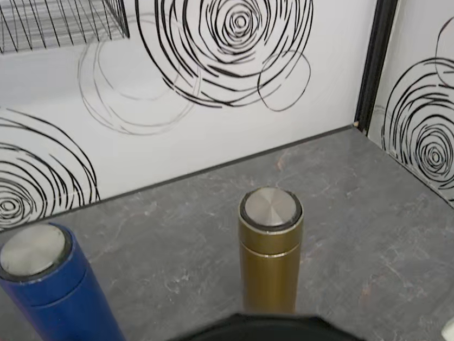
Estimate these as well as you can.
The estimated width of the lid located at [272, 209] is 5.7 cm.
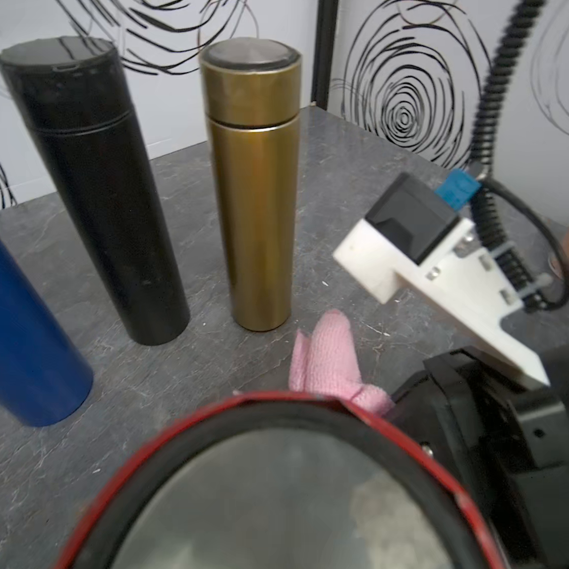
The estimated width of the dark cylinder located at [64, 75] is 6.1 cm.
